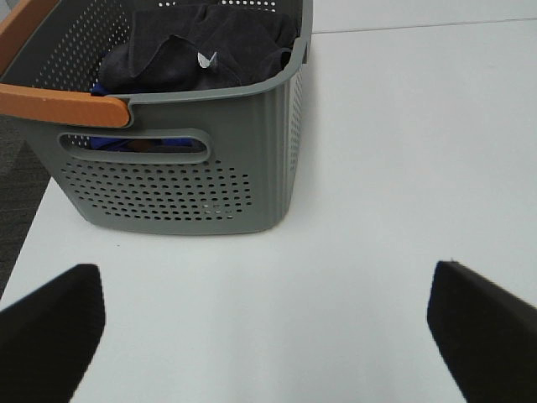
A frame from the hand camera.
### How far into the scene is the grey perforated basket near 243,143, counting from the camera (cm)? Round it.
32 centimetres.

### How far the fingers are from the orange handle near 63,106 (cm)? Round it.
24 centimetres.

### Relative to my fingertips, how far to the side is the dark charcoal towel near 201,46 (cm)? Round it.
7 centimetres left.

